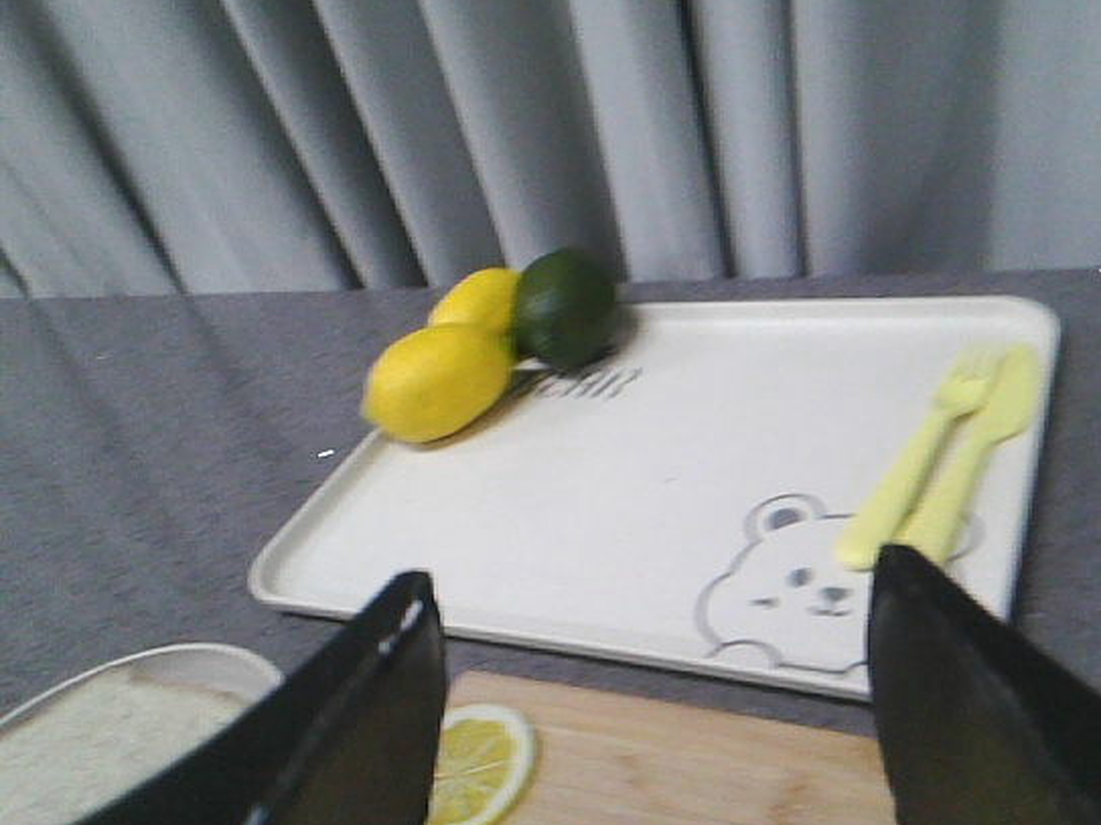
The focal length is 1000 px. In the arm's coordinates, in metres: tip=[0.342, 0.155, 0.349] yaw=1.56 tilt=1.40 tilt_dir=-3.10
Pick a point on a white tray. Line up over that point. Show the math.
White tray: at (645, 495)
Going straight down, the gripper lands: below the picture
Offset right in the picture ~ -0.068 m
Offset up in the picture ~ 0.321 m
Picture right, in the arm's axes = (cos(yaw), sin(yaw)) = (cos(1.56), sin(1.56)) = (0.011, 1.000)
Picture up, in the arm's axes = (-sin(yaw), cos(yaw)) = (-1.000, 0.011)
Move = offset right * picture right + offset up * picture up = -0.068 * (0.011, 1.000) + 0.321 * (-1.000, 0.011) = (-0.322, -0.064) m
Target = tip + move = (0.342, 0.155) + (-0.322, -0.064) = (0.020, 0.091) m
Distance to move = sqrt((-0.322)**2 + (-0.064)**2) = 0.328 m
Lined up before the move (within 0.02 m)? 0.328 >= 0.02, so no
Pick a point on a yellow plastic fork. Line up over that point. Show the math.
Yellow plastic fork: at (962, 392)
Going straight down, the gripper lands: below the picture
Offset right in the picture ~ 0.099 m
Offset up in the picture ~ 0.347 m
Picture right, in the arm's axes = (cos(yaw), sin(yaw)) = (cos(1.56), sin(1.56)) = (0.011, 1.000)
Picture up, in the arm's axes = (-sin(yaw), cos(yaw)) = (-1.000, 0.011)
Move = offset right * picture right + offset up * picture up = 0.099 * (0.011, 1.000) + 0.347 * (-1.000, 0.011) = (-0.346, 0.103) m
Target = tip + move = (0.342, 0.155) + (-0.346, 0.103) = (-0.004, 0.258) m
Distance to move = sqrt((-0.346)**2 + 0.103**2) = 0.361 m
Lined up before the move (within 0.02 m)? 0.361 >= 0.02, so no
